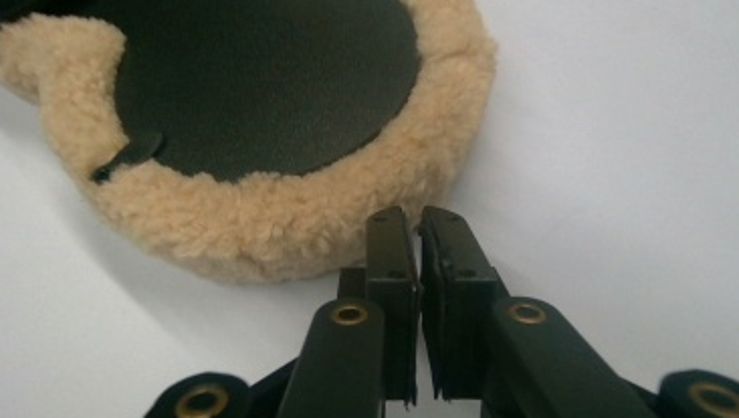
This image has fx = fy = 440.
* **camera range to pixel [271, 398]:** 6.1 cm
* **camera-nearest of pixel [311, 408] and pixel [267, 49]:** pixel [311, 408]
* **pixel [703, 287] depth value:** 11.8 cm
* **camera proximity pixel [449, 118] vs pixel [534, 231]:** pixel [449, 118]
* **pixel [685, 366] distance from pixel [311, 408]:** 10.5 cm
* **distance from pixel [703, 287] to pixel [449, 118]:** 8.5 cm
